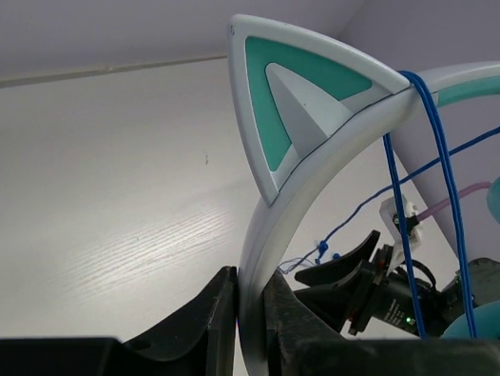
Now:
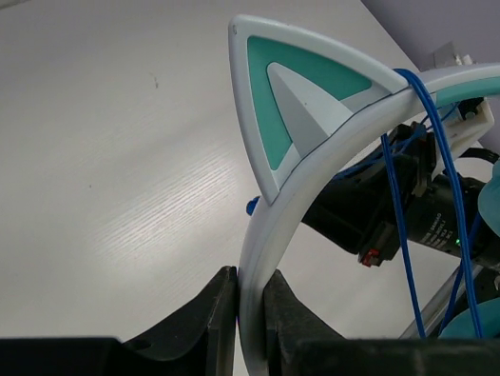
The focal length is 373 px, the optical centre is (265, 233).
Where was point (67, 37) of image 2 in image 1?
[141, 108]
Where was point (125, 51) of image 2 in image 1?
[186, 129]
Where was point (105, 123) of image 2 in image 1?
[159, 186]
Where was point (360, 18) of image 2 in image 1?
hidden
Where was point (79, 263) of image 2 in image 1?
[115, 305]
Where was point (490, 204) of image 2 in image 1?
moved
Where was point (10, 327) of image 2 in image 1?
hidden
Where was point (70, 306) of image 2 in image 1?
hidden
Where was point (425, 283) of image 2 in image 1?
hidden
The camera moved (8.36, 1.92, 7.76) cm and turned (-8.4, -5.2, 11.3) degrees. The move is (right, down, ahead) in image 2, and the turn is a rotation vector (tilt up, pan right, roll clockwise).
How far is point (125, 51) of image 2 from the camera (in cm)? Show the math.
Same point in image 1: (186, 129)
Lens distortion: small
Without the rotation = (186, 129) rotated by (8.4, 5.2, -11.3) degrees = (193, 85)
Disparity in x = 193 - 125 = 68 px
Pixels from centre = 193 - 265 = -72 px
Depth = (focal length * move right - pixels from centre * move ahead) / disparity = (373 * 8.36 - (-72) * 7.76) / 68 = (3118.28 - (-558.72)) / 68 = 3677 / 68 = 54.1 cm
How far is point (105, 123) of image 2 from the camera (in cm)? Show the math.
Same point in image 1: (159, 186)
Lens distortion: small
Without the rotation = (159, 186) rotated by (8.4, 5.2, -11.3) degrees = (180, 150)
Disparity in x = 180 - 105 = 75 px
Pixels from centre = 180 - 265 = -85 px
Depth = (focal length * move right - pixels from centre * move ahead) / disparity = (373 * 8.36 - (-85) * 7.76) / 75 = (3118.28 - (-659.6)) / 75 = 3777.88 / 75 = 50.4 cm
